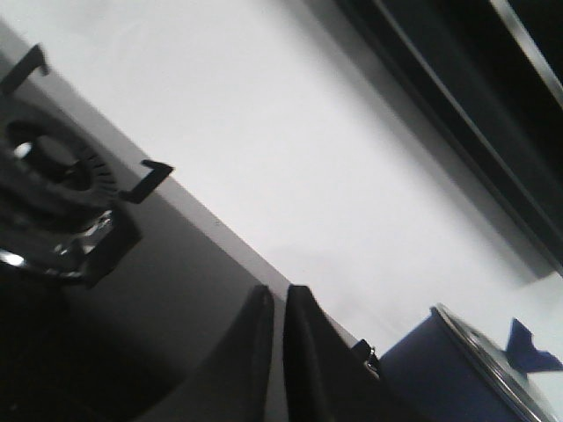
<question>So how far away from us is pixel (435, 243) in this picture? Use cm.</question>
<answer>The depth is 67.0 centimetres.</answer>
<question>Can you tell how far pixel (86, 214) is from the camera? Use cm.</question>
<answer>That's 30.1 centimetres.</answer>
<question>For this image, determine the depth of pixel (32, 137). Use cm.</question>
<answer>Approximately 31.5 centimetres.</answer>
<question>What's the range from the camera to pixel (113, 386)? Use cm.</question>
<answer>Estimated at 25.1 centimetres.</answer>
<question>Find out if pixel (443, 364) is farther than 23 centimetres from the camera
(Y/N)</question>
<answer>Y.</answer>
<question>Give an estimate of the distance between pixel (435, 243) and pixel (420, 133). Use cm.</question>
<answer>The distance is about 17.7 centimetres.</answer>
